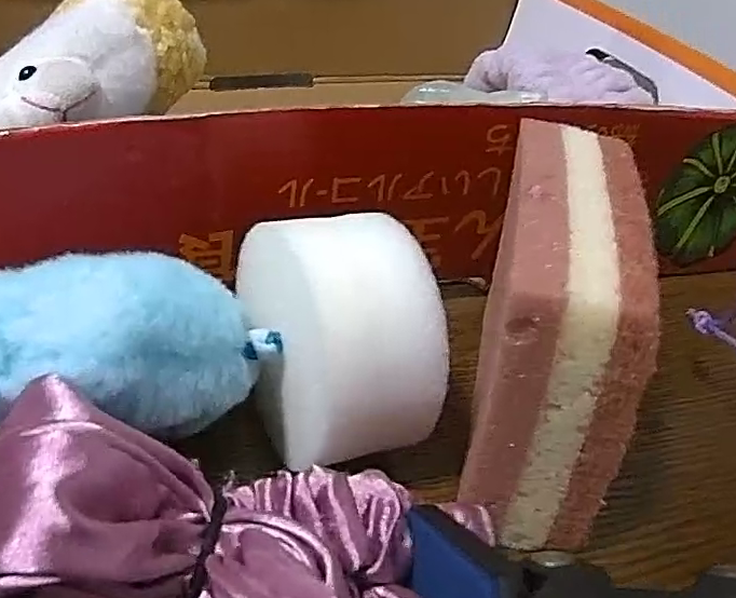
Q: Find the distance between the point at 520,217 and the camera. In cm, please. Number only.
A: 17.4
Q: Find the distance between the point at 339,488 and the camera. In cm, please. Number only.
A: 14.4
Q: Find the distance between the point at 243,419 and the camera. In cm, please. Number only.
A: 20.6
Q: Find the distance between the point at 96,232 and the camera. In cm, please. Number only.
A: 21.4
